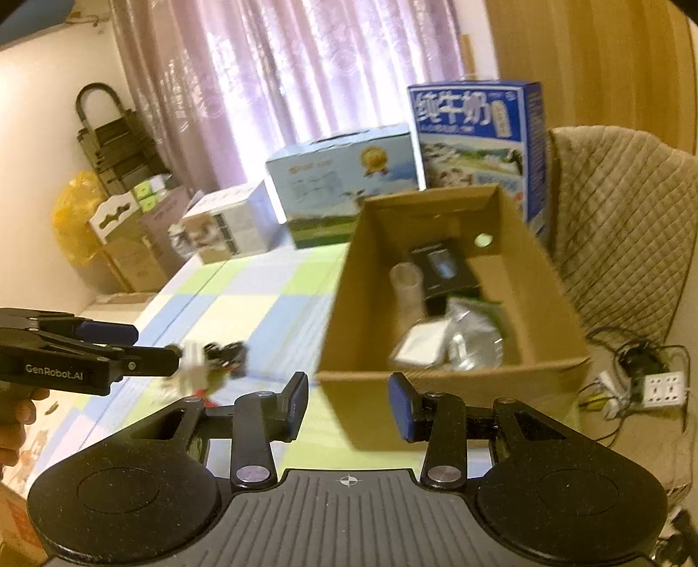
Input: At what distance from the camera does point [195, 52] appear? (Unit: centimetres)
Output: 118.4 centimetres.
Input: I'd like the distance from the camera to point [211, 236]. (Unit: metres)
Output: 0.685 metres.
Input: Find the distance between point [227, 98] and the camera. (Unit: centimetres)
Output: 136.6 centimetres.
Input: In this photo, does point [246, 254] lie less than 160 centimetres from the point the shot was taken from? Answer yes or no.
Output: Yes.
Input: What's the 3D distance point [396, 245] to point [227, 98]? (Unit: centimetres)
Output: 145.7 centimetres.
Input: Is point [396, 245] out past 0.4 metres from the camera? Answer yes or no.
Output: Yes.
